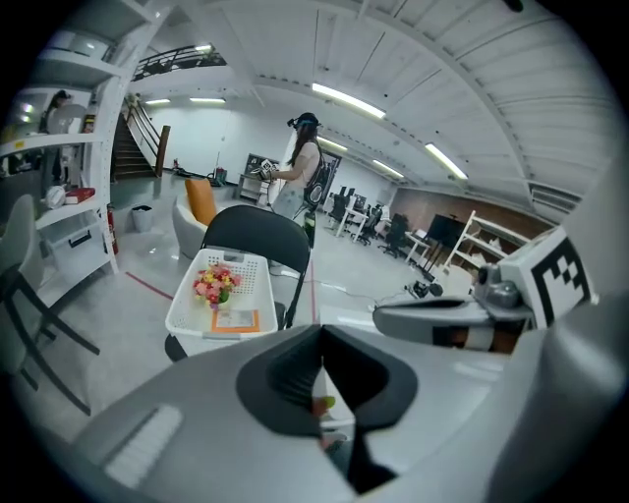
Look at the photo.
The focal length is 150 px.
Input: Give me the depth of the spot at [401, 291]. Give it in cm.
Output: 220.0 cm.
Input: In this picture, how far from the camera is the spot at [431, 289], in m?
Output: 2.571 m.
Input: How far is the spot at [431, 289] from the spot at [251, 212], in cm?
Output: 339.8 cm.
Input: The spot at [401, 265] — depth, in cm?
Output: 349.5 cm.
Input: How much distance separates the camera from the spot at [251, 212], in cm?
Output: 55.2 cm.
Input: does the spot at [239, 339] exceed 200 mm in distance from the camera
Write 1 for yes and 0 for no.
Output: 1
